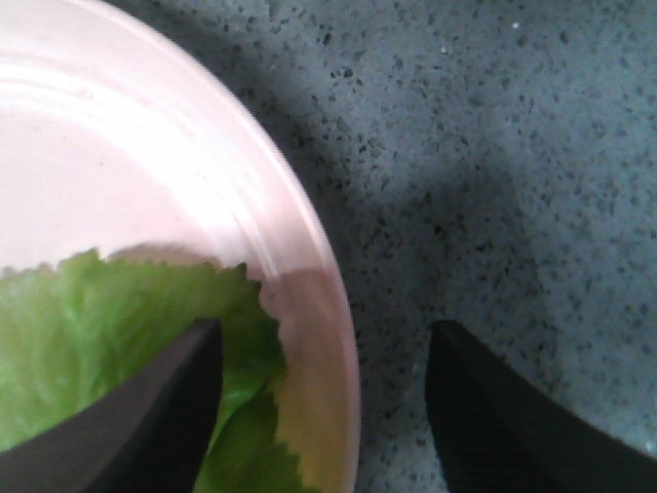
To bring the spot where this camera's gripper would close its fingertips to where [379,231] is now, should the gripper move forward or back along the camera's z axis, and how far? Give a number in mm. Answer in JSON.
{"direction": "forward", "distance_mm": 20}

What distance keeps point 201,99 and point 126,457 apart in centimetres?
7.7

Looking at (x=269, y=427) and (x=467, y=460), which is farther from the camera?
(x=269, y=427)

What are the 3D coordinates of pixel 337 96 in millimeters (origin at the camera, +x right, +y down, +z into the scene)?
(2, -37, 139)

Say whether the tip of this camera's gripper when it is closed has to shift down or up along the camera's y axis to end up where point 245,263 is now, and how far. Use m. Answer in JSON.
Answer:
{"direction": "up", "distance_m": 0.022}

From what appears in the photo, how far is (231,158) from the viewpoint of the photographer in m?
0.118

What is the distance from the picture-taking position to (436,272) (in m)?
0.141

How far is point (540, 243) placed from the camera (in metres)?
0.141

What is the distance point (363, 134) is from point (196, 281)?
0.060 metres

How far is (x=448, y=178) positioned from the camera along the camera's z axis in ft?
0.463

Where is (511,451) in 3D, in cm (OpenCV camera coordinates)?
(2.6, 3.2, 7.4)

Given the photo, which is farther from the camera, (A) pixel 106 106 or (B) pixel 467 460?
(A) pixel 106 106

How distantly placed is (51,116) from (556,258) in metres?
0.138

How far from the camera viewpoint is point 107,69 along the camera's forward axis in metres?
0.122

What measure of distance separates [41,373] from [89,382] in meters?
0.013

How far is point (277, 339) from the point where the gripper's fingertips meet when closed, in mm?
16

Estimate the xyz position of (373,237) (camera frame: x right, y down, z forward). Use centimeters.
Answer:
(1.2, 0.2, 14.1)

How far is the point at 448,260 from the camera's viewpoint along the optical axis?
14.1cm

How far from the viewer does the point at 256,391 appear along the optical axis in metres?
0.127

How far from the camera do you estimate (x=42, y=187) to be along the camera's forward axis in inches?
5.30

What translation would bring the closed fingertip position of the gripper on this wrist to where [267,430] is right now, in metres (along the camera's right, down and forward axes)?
(-0.015, 0.018, 0.003)

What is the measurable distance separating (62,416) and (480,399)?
0.100 metres

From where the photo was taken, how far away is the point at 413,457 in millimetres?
142
